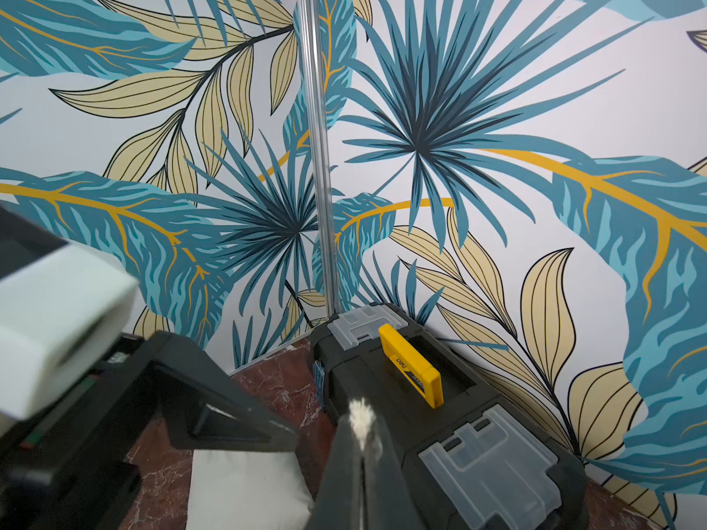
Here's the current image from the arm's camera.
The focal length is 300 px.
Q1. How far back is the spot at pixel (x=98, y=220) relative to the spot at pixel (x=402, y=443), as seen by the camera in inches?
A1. Approximately 7.5 inches.

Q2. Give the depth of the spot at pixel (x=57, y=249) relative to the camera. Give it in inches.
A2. Approximately 3.2 inches.

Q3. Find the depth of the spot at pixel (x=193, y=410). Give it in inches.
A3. Approximately 6.3 inches.

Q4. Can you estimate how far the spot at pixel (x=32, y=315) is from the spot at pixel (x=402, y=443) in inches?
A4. Approximately 14.1 inches.

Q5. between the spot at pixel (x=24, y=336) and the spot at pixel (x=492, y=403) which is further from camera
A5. The spot at pixel (x=492, y=403).

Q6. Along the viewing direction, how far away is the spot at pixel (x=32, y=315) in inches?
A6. Approximately 2.9 inches.

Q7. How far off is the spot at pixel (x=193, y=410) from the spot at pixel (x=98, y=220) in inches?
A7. Approximately 21.7 inches.

